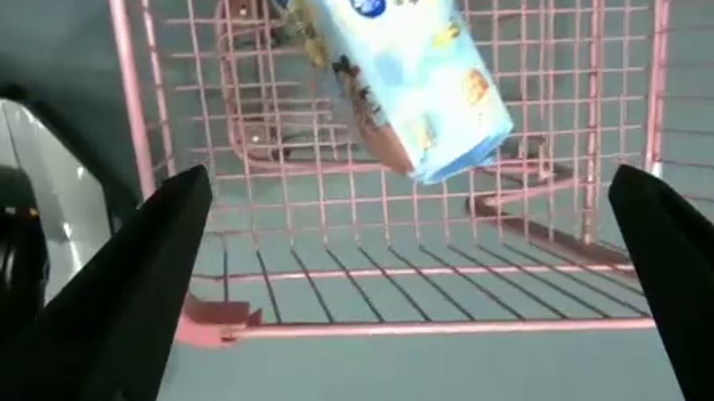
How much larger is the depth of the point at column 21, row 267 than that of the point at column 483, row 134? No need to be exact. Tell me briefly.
by 17 inches
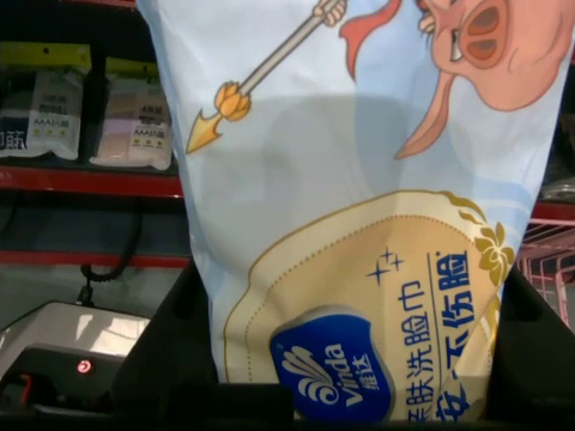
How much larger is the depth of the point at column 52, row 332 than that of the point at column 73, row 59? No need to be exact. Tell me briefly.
by 6 inches
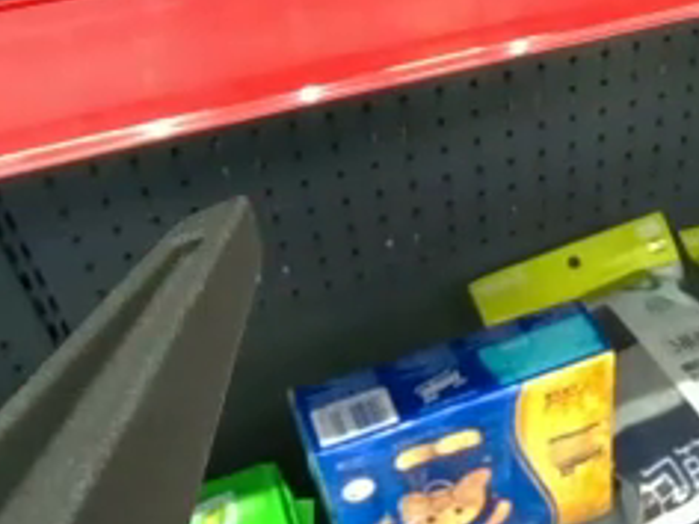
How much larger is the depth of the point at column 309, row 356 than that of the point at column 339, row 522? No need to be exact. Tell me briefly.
by 8 inches
